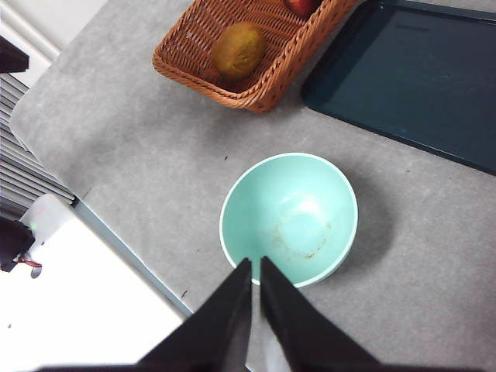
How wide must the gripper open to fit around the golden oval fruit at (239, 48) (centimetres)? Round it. Looks like 6 cm.
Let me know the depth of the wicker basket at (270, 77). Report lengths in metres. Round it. It's 0.36 m away.
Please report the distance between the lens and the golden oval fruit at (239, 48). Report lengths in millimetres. It's about 410 mm away.
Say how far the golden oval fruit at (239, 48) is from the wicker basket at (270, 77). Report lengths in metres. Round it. Approximately 0.08 m.
